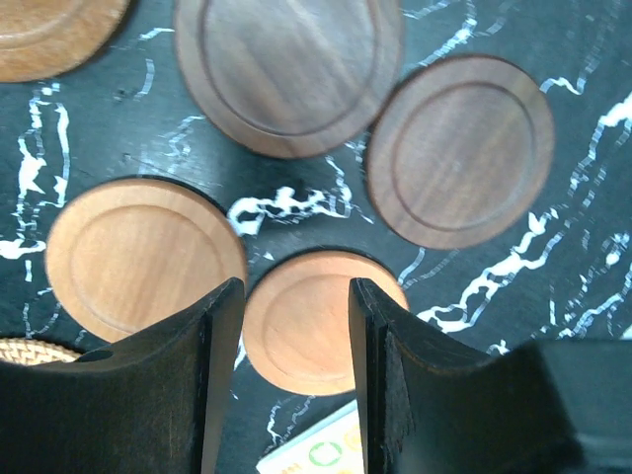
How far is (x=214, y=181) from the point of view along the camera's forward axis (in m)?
0.174

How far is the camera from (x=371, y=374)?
0.321 feet

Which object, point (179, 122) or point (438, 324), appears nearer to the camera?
point (179, 122)

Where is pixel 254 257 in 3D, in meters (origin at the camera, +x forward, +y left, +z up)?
(0.192, 0.031, -0.008)

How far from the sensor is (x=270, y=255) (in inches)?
7.58

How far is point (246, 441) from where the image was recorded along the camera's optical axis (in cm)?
24.2

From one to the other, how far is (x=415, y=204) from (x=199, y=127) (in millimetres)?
103

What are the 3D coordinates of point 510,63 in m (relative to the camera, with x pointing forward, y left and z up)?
(0.165, -0.083, 0.076)

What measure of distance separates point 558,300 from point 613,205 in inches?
2.37

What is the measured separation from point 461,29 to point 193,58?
0.111 m

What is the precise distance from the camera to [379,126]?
16.6 cm

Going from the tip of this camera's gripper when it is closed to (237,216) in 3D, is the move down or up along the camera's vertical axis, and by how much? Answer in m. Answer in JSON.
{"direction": "up", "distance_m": 0.028}

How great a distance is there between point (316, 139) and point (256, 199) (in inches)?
1.57

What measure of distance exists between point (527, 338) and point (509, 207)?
0.312 feet

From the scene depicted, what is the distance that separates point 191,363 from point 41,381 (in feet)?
0.138

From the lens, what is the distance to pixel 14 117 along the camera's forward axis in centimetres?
15.4

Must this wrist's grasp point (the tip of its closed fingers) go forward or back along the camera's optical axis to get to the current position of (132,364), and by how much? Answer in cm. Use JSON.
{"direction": "back", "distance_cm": 8.7}

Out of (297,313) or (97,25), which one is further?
(297,313)

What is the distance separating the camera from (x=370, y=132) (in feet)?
0.559

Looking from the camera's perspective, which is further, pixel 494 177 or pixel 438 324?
pixel 438 324

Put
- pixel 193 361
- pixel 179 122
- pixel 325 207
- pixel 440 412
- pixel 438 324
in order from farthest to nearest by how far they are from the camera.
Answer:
pixel 438 324 > pixel 325 207 > pixel 179 122 > pixel 193 361 > pixel 440 412

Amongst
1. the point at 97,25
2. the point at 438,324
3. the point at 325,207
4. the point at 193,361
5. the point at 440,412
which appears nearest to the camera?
the point at 440,412

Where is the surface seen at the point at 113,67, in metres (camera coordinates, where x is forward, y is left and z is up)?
(0.152, 0.080, 0.068)

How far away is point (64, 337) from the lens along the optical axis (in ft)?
0.647

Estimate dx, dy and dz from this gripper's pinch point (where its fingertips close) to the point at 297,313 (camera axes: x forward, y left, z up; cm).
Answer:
(5.1, 0.2, -2.1)

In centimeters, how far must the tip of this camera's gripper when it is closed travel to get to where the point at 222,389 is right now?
4.9

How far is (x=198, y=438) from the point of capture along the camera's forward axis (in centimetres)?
8.8
